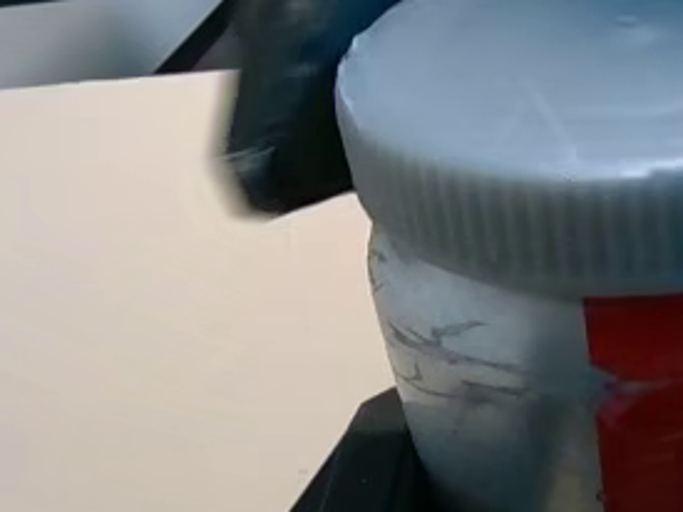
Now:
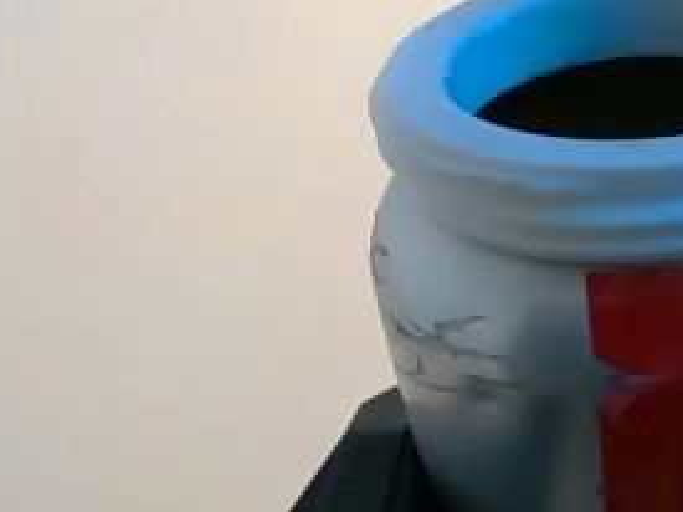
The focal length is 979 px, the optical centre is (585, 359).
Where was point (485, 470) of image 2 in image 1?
on the gripper
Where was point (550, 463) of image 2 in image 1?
on the gripper
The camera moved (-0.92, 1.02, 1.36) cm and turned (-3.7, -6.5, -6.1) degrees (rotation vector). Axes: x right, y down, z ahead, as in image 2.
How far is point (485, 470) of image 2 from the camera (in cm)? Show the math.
Match in image 1: it moves with the camera, so can't triangulate
Depth: about 9.3 cm
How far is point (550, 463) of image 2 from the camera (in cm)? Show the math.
Match in image 1: it moves with the camera, so can't triangulate
Depth: about 8.9 cm
